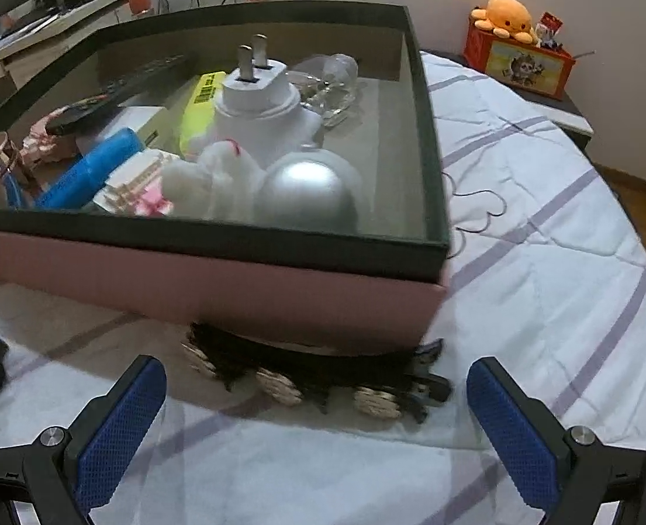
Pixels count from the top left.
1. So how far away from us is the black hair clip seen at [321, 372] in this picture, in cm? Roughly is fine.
Around 11 cm.
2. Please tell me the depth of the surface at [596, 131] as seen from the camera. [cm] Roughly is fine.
110 cm or so.
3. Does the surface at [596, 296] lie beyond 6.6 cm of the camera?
Yes.
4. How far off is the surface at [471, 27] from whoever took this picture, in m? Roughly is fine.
Estimated at 0.87 m.
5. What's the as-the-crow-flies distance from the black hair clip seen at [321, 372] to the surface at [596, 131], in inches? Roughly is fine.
I get 63 in.
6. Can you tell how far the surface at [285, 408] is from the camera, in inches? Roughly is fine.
Its depth is about 4 in.
